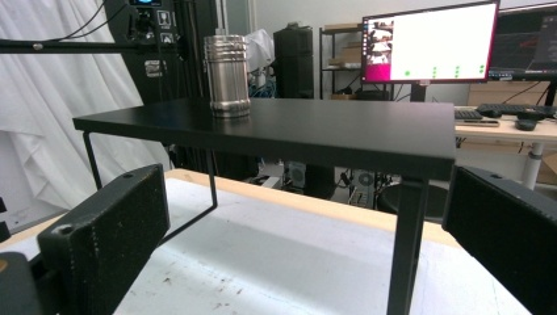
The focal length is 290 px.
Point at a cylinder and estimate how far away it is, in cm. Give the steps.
Position in the image: (225, 47)
Endpoints: (209, 77), (245, 75)
Size in the image = sqrt((245 - 209)^2 + (77 - 75)^2) = 36 px
True size ≈ 3.7 cm
Distance from the camera = focal length * true size / size in the image = 290 * 3.7 / 36 = 29.8 cm
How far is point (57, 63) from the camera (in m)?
1.55
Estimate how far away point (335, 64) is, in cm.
303.3
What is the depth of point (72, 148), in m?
1.60
